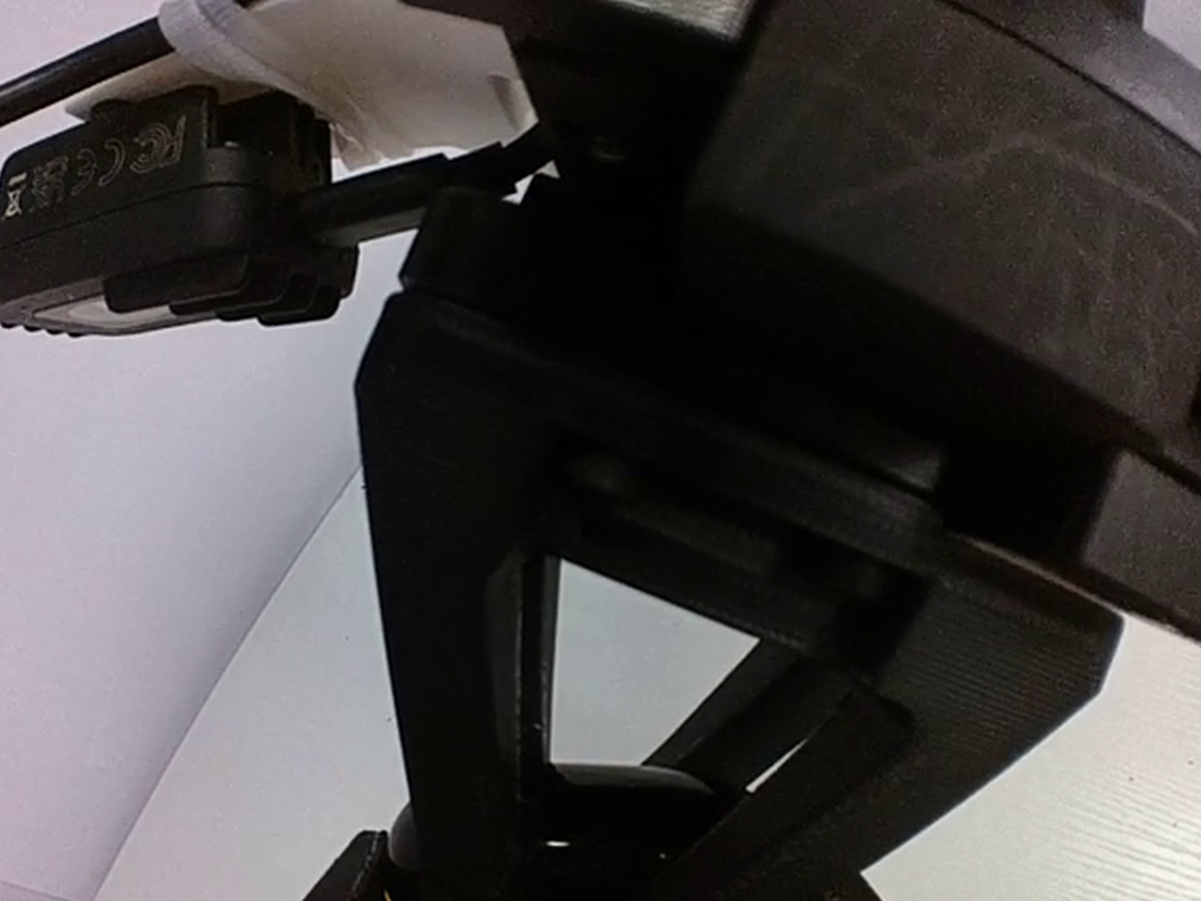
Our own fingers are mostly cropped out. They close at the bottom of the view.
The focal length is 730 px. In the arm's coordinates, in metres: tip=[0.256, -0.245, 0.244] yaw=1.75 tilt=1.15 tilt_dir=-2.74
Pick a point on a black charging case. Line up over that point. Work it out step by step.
Black charging case: at (637, 821)
Where the gripper would land: (593, 870)
Offset right in the image ≈ 0.013 m
Offset up in the image ≈ 0.004 m
Image right, in the arm's axes = (cos(yaw), sin(yaw)) = (cos(1.75), sin(1.75)) = (-0.178, 0.984)
Image up, in the arm's axes = (-sin(yaw), cos(yaw)) = (-0.984, -0.178)
Move = offset right × image right + offset up × image up = 0.013 × (-0.178, 0.984) + 0.004 × (-0.984, -0.178) = (-0.006, 0.012) m
Goal = tip + move = (0.256, -0.245) + (-0.006, 0.012) = (0.250, -0.233) m
Distance to move = √((-0.006)² + 0.012²) = 0.013 m
Already lined up (within 0.02 m)? 0.013 < 0.02, so yes
